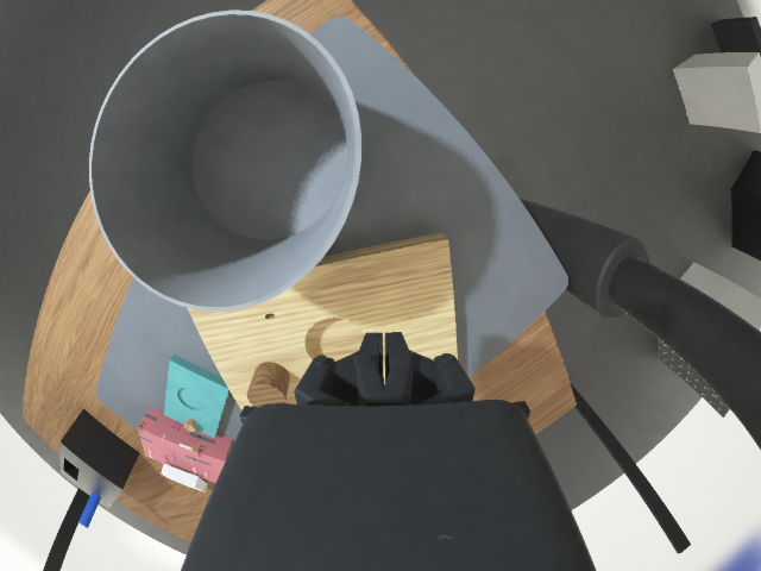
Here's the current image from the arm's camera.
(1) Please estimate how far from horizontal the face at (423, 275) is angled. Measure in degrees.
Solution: approx. 0 deg
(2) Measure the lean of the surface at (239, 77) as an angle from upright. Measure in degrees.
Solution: approx. 3 deg
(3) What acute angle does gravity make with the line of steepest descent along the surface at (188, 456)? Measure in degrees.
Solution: approx. 89 deg
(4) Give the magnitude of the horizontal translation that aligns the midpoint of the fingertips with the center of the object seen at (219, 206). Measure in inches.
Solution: approx. 4 in
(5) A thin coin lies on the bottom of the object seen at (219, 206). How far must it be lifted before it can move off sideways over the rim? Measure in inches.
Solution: approx. 4 in
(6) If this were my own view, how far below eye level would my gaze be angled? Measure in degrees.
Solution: approx. 66 deg
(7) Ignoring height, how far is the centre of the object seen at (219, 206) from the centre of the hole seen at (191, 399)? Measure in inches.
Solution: approx. 9 in
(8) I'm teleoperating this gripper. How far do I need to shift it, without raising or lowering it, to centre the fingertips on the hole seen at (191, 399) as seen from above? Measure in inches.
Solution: approx. 9 in
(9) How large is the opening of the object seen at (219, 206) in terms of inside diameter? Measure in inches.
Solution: approx. 5 in
